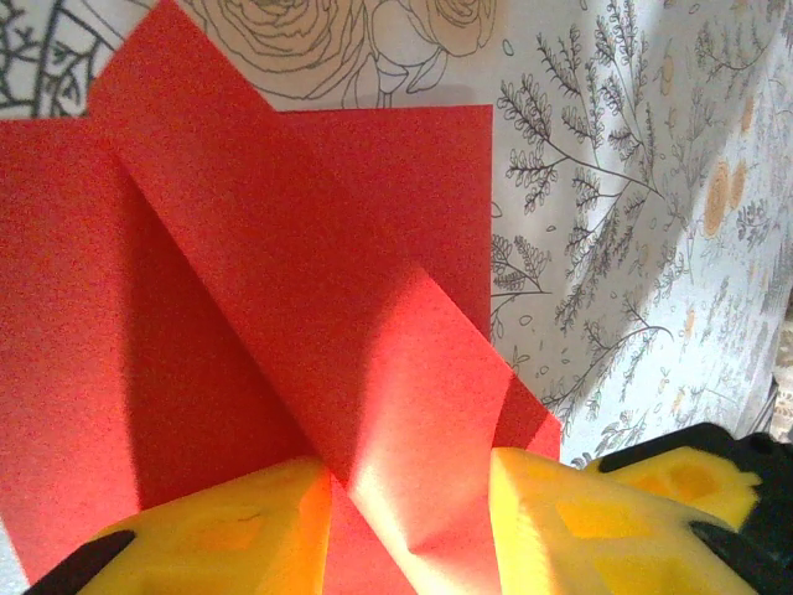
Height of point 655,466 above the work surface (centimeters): 3
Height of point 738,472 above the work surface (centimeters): 5
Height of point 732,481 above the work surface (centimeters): 5
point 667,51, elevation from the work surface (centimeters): 0
